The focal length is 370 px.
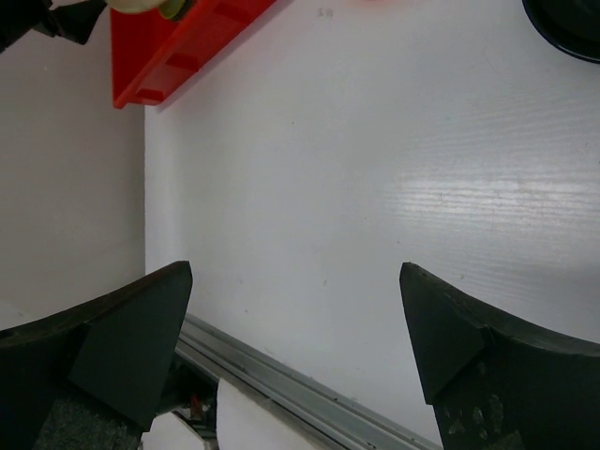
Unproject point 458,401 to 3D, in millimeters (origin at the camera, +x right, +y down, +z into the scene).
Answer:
(37, 44, 90)

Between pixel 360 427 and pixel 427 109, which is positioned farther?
pixel 360 427

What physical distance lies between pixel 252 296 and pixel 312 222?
0.500 feet

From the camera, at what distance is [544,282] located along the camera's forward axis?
0.228 m

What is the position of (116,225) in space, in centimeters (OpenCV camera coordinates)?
(-41.5, 0.7, 79.3)

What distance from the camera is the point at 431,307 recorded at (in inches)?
4.32

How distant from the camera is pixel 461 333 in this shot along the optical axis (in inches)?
3.49

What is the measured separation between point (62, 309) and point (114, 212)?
0.221 m

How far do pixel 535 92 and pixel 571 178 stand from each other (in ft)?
0.194

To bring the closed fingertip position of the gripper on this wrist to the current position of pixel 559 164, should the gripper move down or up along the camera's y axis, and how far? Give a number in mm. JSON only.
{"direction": "up", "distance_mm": 54}

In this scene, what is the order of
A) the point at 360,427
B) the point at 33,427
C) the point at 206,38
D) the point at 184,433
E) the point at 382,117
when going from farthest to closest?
the point at 184,433 > the point at 206,38 > the point at 360,427 > the point at 382,117 > the point at 33,427

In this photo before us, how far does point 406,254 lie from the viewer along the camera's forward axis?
30.3 cm

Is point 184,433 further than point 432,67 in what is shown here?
Yes

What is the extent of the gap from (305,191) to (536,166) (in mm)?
222

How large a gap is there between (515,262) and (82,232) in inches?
31.10

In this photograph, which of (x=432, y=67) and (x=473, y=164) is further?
(x=432, y=67)

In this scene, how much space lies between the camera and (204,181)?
0.574m

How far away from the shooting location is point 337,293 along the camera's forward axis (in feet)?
1.194

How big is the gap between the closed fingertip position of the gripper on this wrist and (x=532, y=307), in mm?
175

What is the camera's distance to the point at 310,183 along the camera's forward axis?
389mm

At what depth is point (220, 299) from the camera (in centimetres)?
54.2

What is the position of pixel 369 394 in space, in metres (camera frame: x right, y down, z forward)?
(0.056, 0.157, 0.335)

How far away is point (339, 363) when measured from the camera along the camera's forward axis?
36.3cm

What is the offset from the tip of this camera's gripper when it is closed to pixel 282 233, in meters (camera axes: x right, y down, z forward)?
(-0.024, -0.006, 0.279)

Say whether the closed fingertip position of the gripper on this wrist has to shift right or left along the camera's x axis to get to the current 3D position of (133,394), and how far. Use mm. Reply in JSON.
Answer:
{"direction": "left", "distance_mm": 43}

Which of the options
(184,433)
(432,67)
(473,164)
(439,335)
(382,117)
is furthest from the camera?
(184,433)

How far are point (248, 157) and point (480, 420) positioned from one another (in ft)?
1.424
